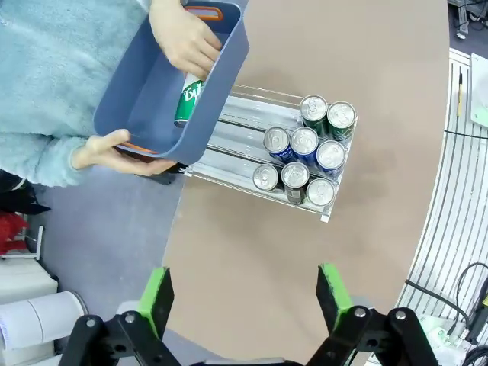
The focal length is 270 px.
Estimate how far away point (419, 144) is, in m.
0.538
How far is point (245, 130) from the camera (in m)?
0.670
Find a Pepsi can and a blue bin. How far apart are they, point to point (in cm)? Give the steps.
Pepsi can: at (303, 142), depth ≈ 48.4 cm
Blue bin: at (141, 97), depth ≈ 50.2 cm
Gap across the image ≈ 32.9 cm
Depth gap = 50.2 - 48.4 = 1.8 cm
Straight-line distance = sqrt(gap across the image^2 + depth gap^2) = sqrt(32.9^2 + 1.8^2) = 32.9 cm
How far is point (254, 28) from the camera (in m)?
0.691
